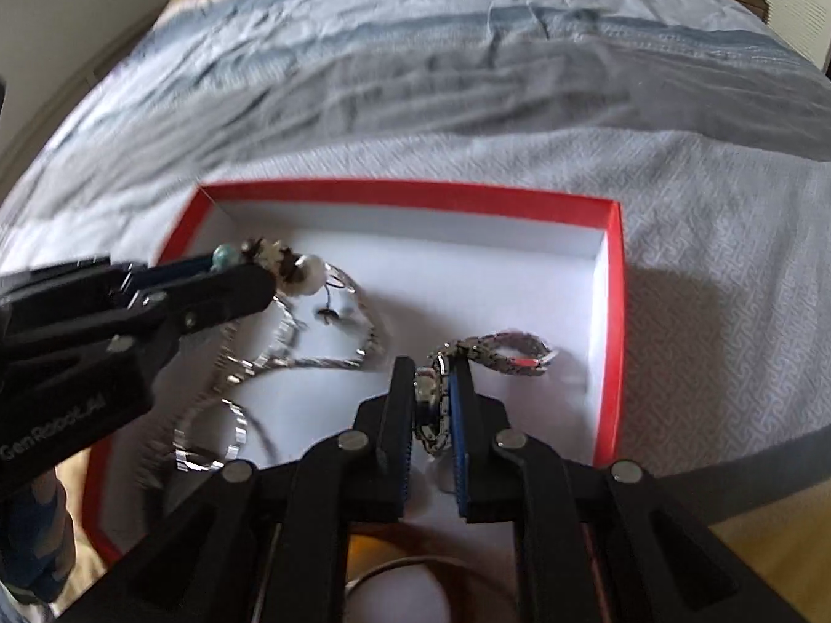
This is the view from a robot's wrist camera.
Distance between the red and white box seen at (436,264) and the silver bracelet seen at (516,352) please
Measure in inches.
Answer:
about 2.1 inches
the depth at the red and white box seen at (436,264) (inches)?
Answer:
about 6.5 inches
